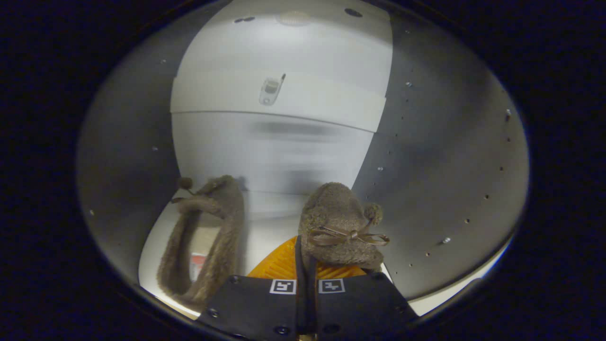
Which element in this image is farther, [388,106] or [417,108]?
[388,106]

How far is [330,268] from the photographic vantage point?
0.281 feet

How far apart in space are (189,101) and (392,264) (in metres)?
0.388

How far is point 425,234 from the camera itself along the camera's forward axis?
11.8 centimetres

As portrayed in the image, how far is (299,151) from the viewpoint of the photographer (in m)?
0.237

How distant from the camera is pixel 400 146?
6.89 inches

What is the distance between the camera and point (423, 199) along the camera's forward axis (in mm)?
132

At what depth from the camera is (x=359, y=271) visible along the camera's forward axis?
78 millimetres

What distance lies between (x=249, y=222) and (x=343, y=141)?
202 mm

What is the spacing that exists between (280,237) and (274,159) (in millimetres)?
136

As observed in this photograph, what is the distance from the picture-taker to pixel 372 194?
22.9cm

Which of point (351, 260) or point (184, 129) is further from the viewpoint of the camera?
point (184, 129)

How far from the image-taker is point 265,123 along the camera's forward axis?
0.203 meters

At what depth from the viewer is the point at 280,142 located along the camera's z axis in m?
0.224

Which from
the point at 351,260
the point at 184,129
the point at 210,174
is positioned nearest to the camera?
the point at 351,260

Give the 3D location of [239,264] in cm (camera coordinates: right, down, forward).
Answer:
(-8.1, 12.0, 14.4)

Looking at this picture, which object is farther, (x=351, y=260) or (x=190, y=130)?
(x=190, y=130)

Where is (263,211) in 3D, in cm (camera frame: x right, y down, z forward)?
(-6.8, 6.3, 23.2)

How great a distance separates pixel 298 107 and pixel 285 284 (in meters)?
0.220

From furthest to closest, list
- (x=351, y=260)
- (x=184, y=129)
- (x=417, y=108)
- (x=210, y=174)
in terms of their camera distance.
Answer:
(x=210, y=174) → (x=184, y=129) → (x=417, y=108) → (x=351, y=260)

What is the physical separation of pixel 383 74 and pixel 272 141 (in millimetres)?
220

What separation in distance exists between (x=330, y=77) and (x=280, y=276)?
9.98 inches

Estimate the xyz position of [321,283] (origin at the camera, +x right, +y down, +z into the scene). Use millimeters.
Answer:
(7, 63, 61)
